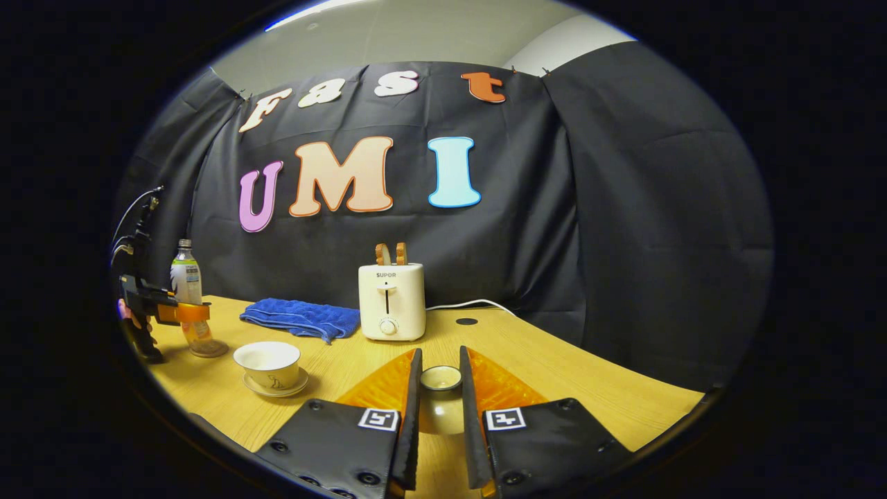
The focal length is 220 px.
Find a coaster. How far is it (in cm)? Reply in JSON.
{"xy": [294, 390], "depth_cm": 17.6}
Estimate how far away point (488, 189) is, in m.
0.764
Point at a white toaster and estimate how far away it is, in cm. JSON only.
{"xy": [389, 283], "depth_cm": 42.0}
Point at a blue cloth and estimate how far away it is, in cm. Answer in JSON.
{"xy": [321, 321], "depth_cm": 45.5}
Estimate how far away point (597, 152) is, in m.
0.631
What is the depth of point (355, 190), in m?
0.713
